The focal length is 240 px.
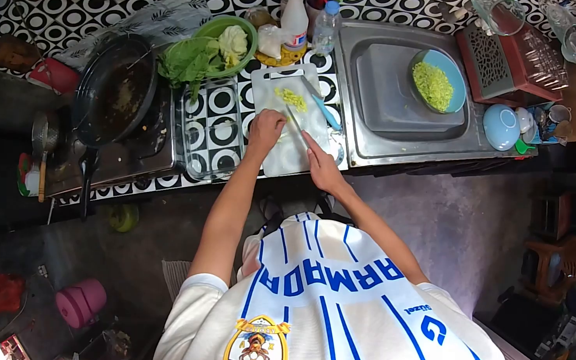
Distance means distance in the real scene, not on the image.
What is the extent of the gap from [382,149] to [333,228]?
340 mm

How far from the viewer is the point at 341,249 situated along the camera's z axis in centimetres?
43.2

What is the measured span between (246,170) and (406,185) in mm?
1335

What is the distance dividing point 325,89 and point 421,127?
327 mm

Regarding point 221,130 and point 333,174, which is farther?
point 221,130

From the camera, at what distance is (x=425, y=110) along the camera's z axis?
0.63 m

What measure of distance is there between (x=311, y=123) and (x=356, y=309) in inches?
21.09

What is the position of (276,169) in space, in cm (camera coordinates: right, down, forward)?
(-3.2, -3.1, 68.2)

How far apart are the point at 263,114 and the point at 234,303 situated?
0.48 meters

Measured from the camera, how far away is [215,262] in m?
0.34

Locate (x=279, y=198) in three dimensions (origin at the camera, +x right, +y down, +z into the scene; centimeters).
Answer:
(-5.6, 11.5, 149.1)

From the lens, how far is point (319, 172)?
22.20 inches

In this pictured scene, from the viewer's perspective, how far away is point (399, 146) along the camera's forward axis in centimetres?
68.1

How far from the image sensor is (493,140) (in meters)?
0.68

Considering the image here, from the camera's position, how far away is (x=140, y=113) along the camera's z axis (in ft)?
1.50

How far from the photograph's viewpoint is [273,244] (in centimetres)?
46.4

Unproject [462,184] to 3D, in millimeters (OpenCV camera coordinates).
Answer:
(1338, 21, 1492)

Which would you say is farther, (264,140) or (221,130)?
(221,130)

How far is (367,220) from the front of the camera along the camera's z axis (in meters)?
0.49

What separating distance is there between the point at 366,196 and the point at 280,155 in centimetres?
105.8
